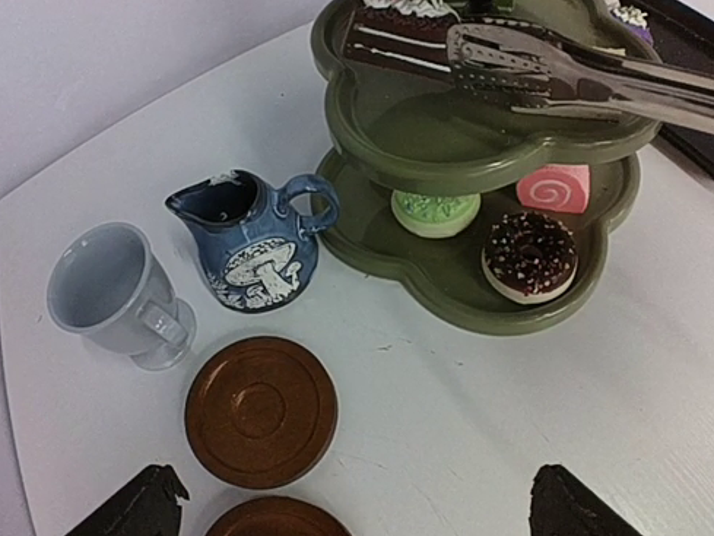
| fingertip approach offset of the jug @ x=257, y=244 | 23.8 centimetres |
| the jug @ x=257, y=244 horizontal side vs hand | left |
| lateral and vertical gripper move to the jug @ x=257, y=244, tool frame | left 7.0 centimetres, down 5.7 centimetres |
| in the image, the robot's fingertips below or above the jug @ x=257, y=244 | below |
